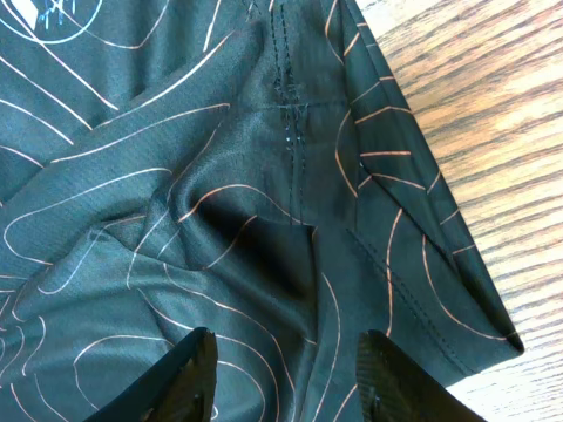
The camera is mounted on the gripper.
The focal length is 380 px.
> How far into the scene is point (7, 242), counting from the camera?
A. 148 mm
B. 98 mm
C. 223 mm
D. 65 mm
A
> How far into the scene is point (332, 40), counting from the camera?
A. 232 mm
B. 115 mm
B
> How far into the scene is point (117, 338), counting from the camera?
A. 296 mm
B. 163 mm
B
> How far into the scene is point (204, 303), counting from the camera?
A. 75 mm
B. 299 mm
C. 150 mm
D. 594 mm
C
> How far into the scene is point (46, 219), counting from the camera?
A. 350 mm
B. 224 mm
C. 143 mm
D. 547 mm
C
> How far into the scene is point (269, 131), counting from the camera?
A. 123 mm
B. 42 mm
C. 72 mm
A
